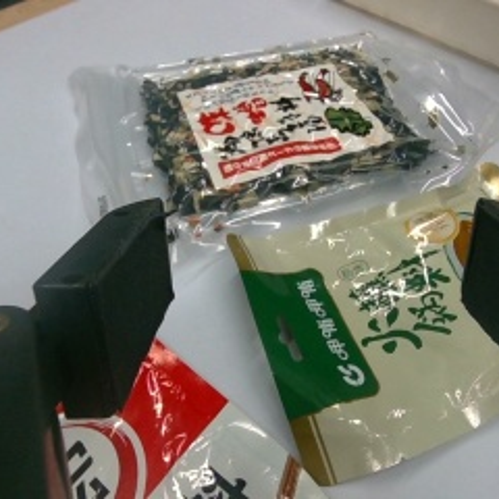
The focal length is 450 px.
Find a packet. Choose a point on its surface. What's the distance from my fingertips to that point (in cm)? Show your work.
Where the fingertips would meet: pixel (308, 230), depth ≈ 10.8 cm
Packet: pixel (394, 375), depth ≈ 21.3 cm
Ahead = object depth - fingertip depth = 21.3 - 10.8 = 10.5 cm
Right of the fingertips ≈ 4.5 cm
Down from the fingertips ≈ 6.4 cm
Distance = √(ahead² + right² + down²) = √(10.5² + 4.5² + 6.4²) = 13.1 cm
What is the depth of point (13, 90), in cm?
33.2
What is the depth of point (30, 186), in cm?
27.7
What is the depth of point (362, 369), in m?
0.21
